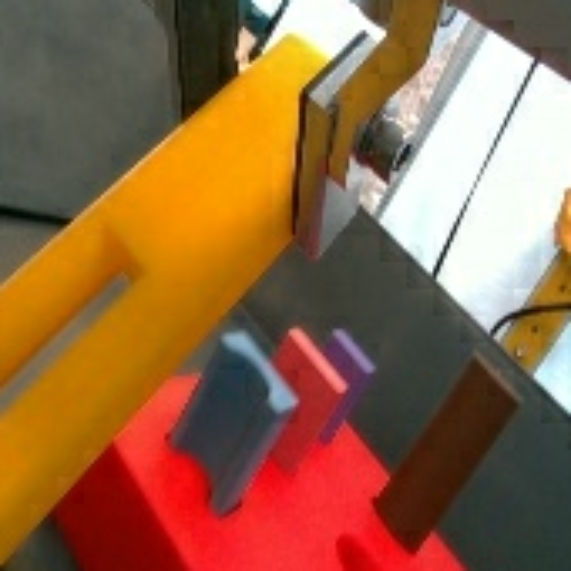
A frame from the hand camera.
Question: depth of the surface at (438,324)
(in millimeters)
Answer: The estimated depth of the surface at (438,324) from the camera is 534 mm.

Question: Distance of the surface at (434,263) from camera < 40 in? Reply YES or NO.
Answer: YES

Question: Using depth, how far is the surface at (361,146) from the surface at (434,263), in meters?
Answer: A string stretched from the surface at (361,146) to the surface at (434,263) would measure 0.531 m.

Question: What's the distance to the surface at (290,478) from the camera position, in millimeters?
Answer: The surface at (290,478) appears at a camera distance of 308 mm.

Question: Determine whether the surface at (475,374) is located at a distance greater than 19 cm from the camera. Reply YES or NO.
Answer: YES

